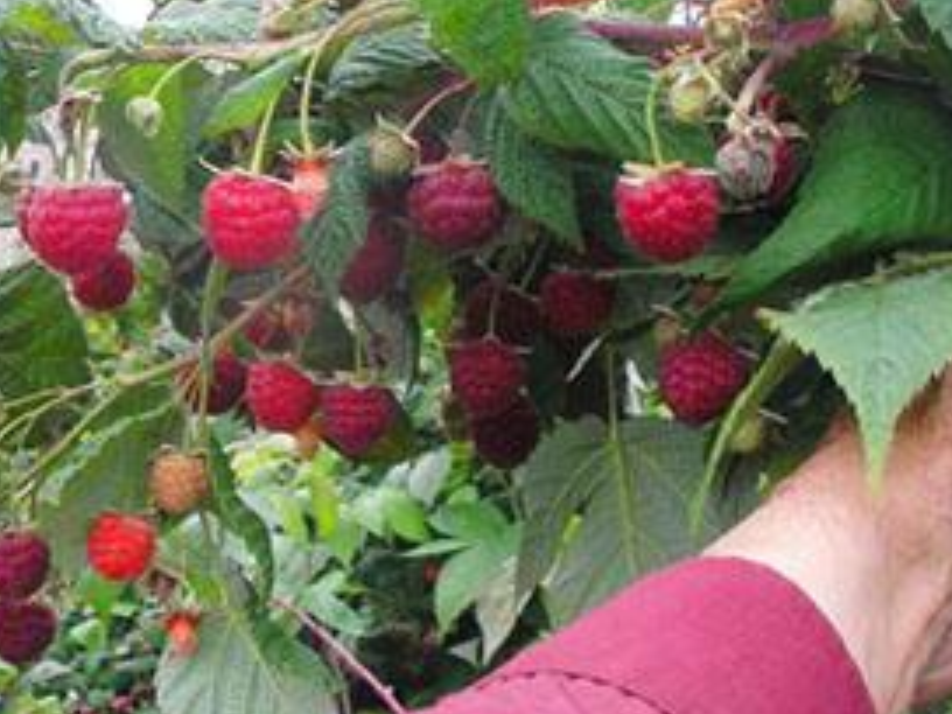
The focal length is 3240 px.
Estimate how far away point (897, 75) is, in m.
0.691
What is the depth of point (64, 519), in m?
0.819
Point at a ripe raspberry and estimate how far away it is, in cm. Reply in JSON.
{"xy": [75, 225], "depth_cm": 72.6}
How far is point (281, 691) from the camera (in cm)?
84.6
